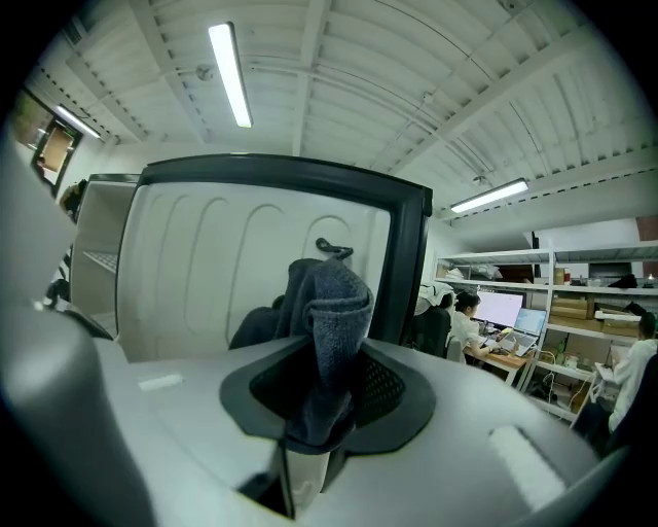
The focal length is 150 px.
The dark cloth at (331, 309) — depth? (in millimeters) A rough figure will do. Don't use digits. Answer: eighty-six millimetres
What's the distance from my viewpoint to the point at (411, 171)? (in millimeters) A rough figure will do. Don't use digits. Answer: one thousand nine hundred ninety-eight millimetres
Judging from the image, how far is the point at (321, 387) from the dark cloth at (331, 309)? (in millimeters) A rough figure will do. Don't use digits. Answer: fifty-five millimetres
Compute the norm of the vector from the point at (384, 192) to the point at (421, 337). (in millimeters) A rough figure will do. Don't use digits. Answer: one thousand three hundred forty-two millimetres
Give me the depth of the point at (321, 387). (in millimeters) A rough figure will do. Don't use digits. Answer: eighty-four millimetres
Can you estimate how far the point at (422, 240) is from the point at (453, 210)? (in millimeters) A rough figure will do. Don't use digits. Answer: two thousand seven hundred thirteen millimetres
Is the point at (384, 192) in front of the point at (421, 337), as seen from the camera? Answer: yes
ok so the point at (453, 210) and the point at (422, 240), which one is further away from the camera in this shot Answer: the point at (453, 210)
